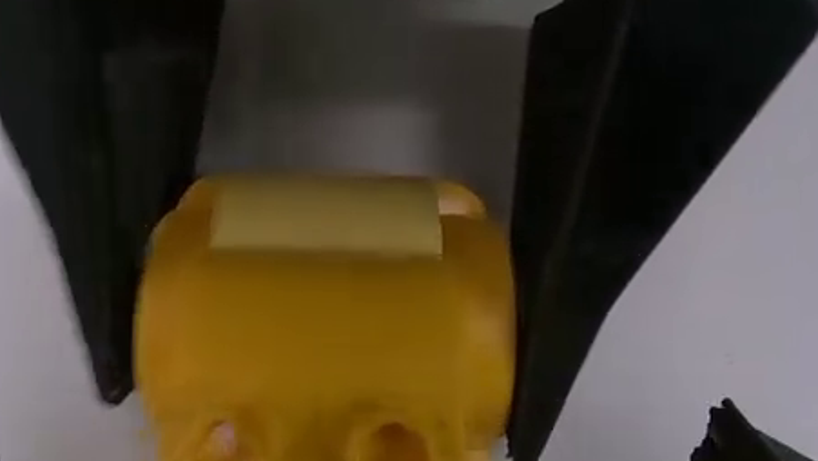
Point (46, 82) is 5 cm above the table.
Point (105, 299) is 3 cm above the table.
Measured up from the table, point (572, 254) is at 4 cm.
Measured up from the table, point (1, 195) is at 0 cm.
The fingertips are 3 cm off the table.
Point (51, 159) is 5 cm above the table.
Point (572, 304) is 4 cm above the table.
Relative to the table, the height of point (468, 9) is 0 cm.
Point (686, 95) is 6 cm above the table.
